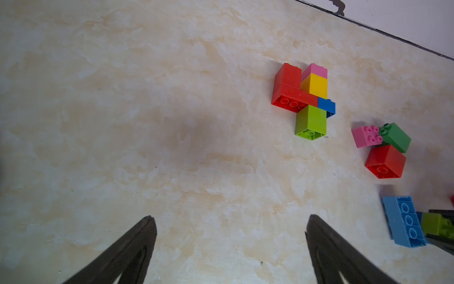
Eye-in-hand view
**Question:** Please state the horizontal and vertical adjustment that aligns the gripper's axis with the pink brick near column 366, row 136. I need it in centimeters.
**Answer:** To line the gripper up with the pink brick near column 366, row 136 in its own frame, it should move 23.2 cm to the right and 3.4 cm down.

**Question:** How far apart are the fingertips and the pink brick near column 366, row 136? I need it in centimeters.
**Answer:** The gap is 29.3 cm.

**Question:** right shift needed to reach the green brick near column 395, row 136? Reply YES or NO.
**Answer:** YES

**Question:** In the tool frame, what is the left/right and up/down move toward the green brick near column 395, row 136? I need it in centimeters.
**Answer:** In the gripper's frame, pointing the fingers straight at the green brick near column 395, row 136 calls for a shift of 27.8 cm to the right and 3.3 cm down.

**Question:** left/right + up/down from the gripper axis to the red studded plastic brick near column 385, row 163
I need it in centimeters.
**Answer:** Go 24.3 cm to the right and 5.9 cm down.

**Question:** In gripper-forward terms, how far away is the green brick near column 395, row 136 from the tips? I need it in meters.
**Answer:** Close to 0.173 m.

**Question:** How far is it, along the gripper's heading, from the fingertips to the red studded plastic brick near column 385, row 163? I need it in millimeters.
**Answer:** 139 mm or so.

